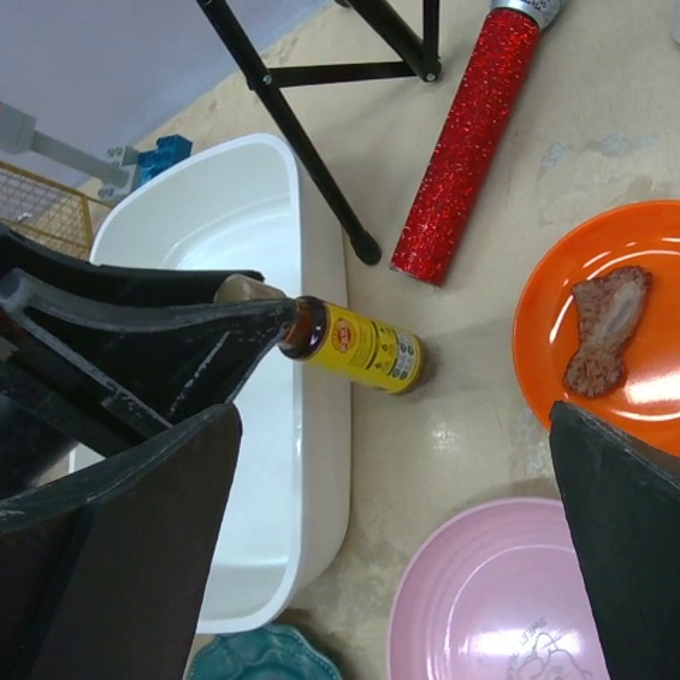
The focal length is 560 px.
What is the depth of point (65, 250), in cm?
73.0
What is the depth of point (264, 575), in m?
0.427
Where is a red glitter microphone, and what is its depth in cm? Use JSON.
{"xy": [516, 24], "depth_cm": 35.6}
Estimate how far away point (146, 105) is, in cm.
65.9
